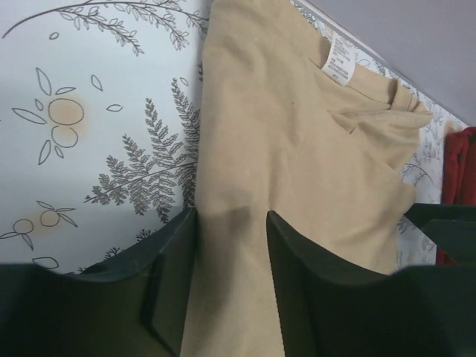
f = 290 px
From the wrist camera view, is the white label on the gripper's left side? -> No.
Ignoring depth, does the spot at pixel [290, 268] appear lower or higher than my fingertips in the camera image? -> Lower.
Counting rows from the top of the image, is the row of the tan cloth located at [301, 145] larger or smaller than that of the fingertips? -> Smaller.
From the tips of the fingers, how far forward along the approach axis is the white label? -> 118 mm.
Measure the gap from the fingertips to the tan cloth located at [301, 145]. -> 72 mm.
